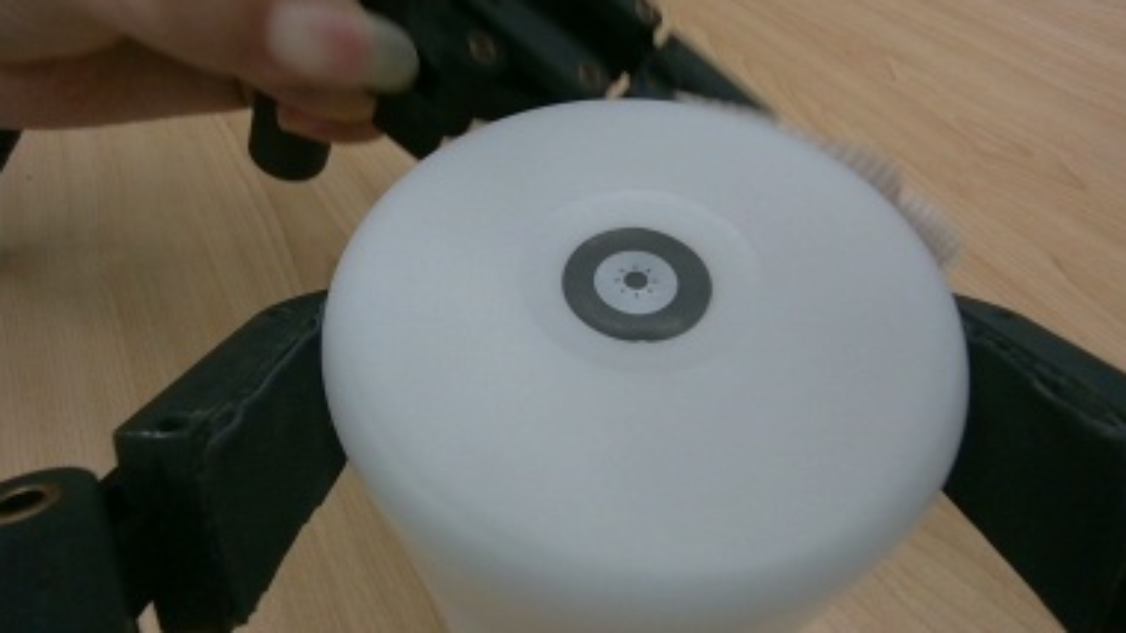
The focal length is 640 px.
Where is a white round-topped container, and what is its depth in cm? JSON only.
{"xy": [645, 347], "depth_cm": 6.7}
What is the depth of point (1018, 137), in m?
0.293
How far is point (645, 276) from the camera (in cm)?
7.3
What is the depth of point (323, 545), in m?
0.178
